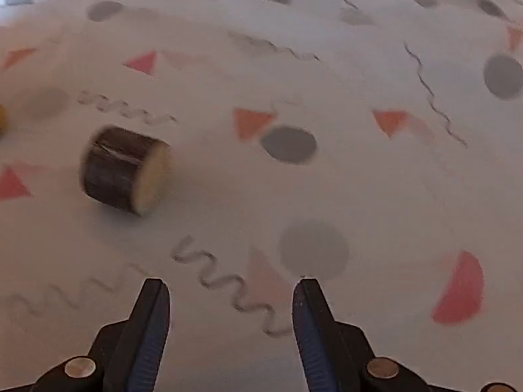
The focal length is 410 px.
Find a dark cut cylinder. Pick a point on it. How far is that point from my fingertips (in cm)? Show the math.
Where the fingertips would meet: at (232, 293), depth ≈ 12.9 cm
Dark cut cylinder: at (124, 180), depth ≈ 16.2 cm
Ahead = object depth - fingertip depth = 16.2 - 12.9 = 3.3 cm
Right of the fingertips ≈ -4.3 cm
Down from the fingertips ≈ -3.7 cm
Distance = √(ahead² + right² + down²) = √(3.3² + (-4.3)² + (-3.7)²) = 6.6 cm
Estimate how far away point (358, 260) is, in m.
0.169
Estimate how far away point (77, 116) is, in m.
0.230
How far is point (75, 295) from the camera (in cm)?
15.5
